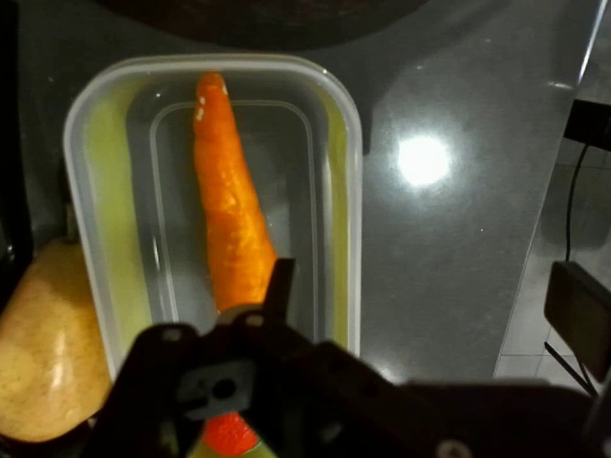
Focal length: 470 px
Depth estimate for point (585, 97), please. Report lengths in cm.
About 116.6cm.
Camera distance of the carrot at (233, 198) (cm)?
Its depth is about 22.1cm.
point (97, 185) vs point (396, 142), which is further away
Point (396, 142) is farther.
